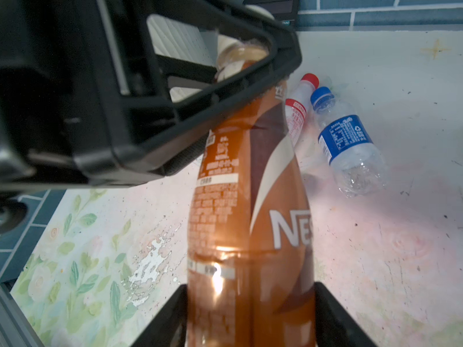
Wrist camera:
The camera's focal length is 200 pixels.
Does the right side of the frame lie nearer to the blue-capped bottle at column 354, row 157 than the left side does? yes
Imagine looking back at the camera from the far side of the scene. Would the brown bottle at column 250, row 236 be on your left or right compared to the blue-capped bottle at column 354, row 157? right
